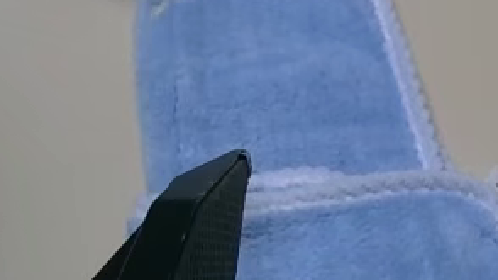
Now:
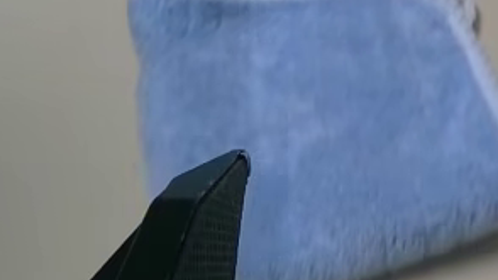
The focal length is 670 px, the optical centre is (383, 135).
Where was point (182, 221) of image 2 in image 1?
on the gripper
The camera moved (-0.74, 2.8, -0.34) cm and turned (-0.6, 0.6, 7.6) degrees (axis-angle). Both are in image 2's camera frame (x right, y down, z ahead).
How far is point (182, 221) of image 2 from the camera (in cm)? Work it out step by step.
Same point in image 1: it moves with the camera, so can't triangulate
Estimated depth ≈ 9.7 cm
